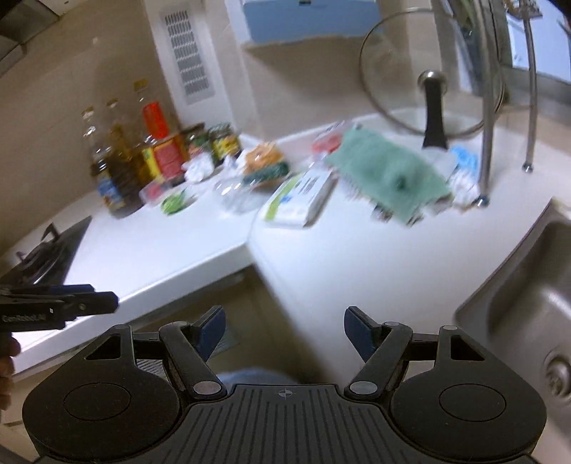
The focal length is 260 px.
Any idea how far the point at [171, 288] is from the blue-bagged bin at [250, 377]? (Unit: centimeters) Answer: 22.3
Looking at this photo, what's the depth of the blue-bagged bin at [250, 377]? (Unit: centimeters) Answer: 43.6
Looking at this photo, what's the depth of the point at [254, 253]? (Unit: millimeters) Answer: 336
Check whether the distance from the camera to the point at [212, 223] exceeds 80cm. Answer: No.
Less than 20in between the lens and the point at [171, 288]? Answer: Yes.
